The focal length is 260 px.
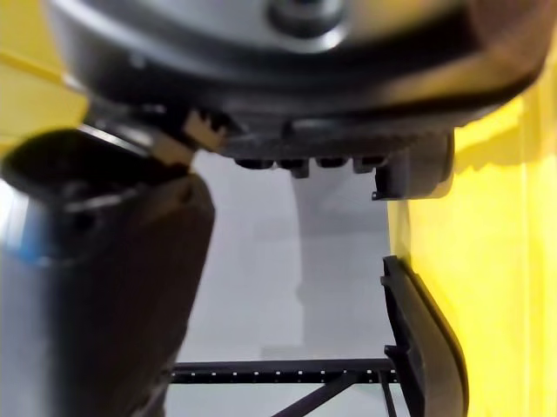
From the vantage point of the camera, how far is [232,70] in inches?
1.87

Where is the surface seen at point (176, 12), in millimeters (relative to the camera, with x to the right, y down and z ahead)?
(-18, -33, 42)

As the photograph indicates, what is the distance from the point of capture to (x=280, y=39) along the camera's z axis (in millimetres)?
45

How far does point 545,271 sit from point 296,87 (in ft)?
0.629

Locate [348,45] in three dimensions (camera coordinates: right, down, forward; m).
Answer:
(0.011, -0.029, 0.044)

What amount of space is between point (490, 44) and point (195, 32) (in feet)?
0.168

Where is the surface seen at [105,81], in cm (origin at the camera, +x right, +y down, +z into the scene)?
(-3.5, -2.7, 5.1)

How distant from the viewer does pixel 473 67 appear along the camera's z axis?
4.7 cm

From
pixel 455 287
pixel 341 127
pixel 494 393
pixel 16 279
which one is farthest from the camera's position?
pixel 455 287

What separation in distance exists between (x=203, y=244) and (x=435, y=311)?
0.316m

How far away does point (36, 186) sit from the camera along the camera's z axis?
3.8cm

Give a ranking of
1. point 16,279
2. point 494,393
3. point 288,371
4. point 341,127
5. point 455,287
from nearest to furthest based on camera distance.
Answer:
point 16,279 → point 341,127 → point 494,393 → point 455,287 → point 288,371

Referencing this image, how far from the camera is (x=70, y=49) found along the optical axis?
4.7 cm

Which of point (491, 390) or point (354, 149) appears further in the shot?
point (491, 390)

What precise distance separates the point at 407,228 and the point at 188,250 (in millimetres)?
411

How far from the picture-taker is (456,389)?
0.232 m

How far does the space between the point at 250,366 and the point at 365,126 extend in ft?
2.459

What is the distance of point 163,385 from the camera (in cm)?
6.2

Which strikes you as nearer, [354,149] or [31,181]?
[31,181]

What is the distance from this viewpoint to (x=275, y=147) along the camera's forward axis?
0.075m

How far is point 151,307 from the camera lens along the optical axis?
0.052 m

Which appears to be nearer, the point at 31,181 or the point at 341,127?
the point at 31,181

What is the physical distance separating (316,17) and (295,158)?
4.6 cm
